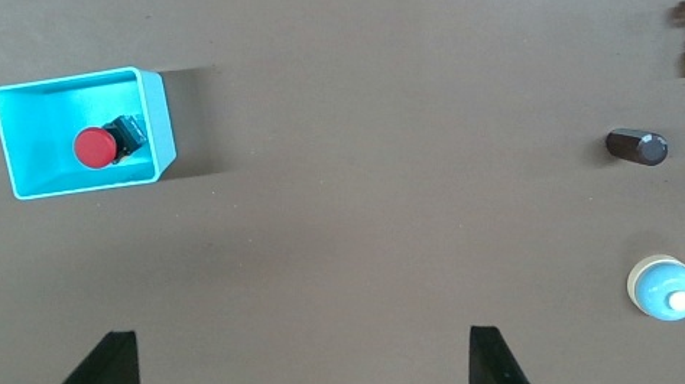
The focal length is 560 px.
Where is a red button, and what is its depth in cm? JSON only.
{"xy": [97, 147], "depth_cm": 50.8}
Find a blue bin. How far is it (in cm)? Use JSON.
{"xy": [158, 130], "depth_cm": 53.9}
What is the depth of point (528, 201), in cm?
57.6
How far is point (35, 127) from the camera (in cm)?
56.1
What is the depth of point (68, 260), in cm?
61.2
